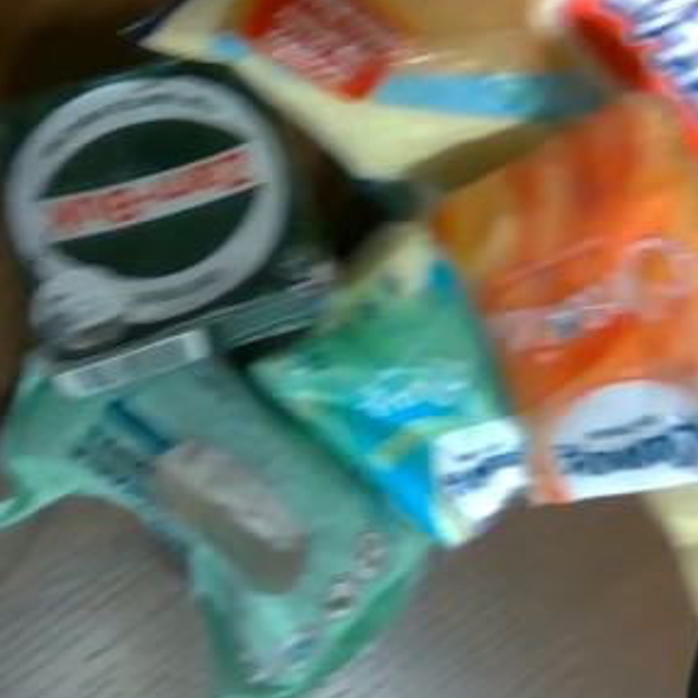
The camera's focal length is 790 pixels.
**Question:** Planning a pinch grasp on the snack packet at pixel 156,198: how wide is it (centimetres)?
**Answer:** 6.1

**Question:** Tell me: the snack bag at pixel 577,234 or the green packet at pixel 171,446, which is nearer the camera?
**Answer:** snack bag

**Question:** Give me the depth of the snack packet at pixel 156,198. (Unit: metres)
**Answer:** 0.164

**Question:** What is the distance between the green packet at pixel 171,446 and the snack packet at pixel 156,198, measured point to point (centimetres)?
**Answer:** 5.5

